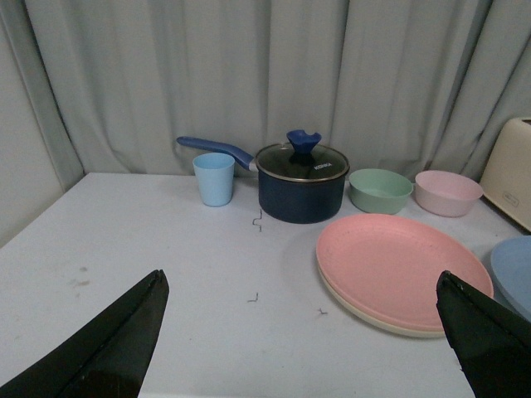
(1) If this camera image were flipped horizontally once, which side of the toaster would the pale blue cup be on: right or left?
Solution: right
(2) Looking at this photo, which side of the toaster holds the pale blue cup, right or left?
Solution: left
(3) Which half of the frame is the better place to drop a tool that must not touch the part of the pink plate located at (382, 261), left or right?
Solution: left
